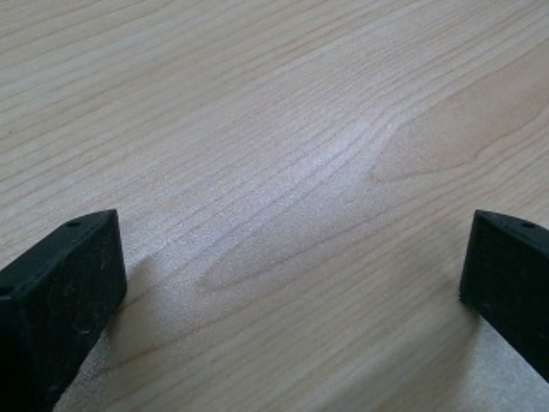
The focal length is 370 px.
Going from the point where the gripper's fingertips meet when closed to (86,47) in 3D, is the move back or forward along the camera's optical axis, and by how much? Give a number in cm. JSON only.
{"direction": "forward", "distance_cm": 2.3}

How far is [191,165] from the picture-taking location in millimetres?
115

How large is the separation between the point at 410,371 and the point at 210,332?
1.97 inches

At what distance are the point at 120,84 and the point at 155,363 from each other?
9.4cm

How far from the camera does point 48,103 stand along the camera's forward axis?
12.4cm

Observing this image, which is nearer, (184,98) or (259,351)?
(259,351)

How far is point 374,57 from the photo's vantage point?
5.52 inches

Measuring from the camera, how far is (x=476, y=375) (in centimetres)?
9.2

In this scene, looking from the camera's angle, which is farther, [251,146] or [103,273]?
[251,146]

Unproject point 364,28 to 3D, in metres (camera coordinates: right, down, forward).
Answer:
(0.035, -0.070, 0.148)

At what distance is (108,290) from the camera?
7.9cm

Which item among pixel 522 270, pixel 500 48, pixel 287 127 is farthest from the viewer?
pixel 500 48

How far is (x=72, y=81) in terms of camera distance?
0.13m

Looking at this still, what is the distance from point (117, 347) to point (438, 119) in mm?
120

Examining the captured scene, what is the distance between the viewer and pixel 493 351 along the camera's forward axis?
9.5 cm

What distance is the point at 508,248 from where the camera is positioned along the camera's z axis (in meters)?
0.08

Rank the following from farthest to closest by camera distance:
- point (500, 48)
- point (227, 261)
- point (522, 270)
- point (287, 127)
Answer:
point (500, 48), point (287, 127), point (227, 261), point (522, 270)

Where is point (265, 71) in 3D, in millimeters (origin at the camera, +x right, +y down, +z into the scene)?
(-4, -49, 135)

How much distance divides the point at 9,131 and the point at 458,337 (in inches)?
5.82

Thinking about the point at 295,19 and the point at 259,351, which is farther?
the point at 295,19

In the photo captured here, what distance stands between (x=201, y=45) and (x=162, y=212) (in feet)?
0.23

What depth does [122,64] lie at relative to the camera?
0.13 m

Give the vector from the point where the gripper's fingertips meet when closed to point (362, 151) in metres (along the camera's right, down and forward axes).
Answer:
(0.024, -0.025, 0.006)

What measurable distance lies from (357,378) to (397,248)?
3.7 centimetres

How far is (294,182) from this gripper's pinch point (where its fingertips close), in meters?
0.01

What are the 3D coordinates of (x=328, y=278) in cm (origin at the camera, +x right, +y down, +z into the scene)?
(1.4, 2.0, 10.1)

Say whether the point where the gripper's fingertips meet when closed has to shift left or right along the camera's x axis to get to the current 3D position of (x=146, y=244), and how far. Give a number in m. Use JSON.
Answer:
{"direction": "left", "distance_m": 0.040}
